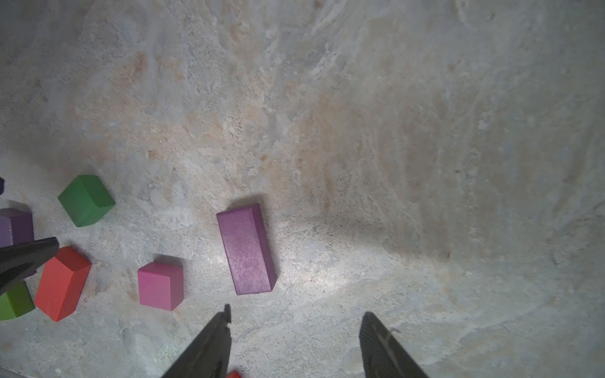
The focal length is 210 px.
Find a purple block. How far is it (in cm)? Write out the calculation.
Location: (240, 222)
Opposite edges: (237, 208), (257, 292)
Apparent size = √((257 - 237)² + (292 - 208)²) = 86 px
True size ≈ 5.9 cm
Depth = focal length · true size / apparent size = 210 · 5.9 / 86 = 14.4 cm
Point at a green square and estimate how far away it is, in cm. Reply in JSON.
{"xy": [87, 201], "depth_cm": 17.5}
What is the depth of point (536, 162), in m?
0.123
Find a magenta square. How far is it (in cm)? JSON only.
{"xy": [160, 277], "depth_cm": 16.9}
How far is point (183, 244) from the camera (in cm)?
18.0
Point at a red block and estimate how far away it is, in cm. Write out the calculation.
Location: (68, 266)
Opposite edges: (49, 316), (73, 249)
Apparent size = √((73 - 49)² + (316 - 249)²) = 71 px
True size ≈ 6.4 cm
Depth = focal length · true size / apparent size = 210 · 6.4 / 71 = 18.9 cm
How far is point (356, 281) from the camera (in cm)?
15.4
